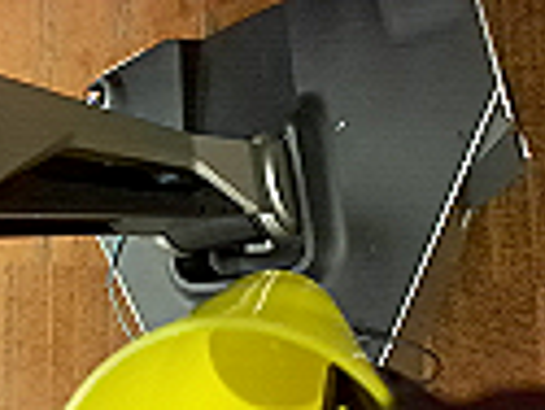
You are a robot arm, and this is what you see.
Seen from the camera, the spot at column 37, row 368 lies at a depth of 1233 mm.
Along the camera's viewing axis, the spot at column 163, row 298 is 581 mm out.
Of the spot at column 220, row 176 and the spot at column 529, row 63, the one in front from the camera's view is the spot at column 220, row 176.
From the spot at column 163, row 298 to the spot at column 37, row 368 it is 924 mm.
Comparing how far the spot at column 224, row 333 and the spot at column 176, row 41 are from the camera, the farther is the spot at column 176, row 41.
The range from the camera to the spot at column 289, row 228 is 424 mm.
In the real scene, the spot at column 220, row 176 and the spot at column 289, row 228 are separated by 102 mm, point to point.
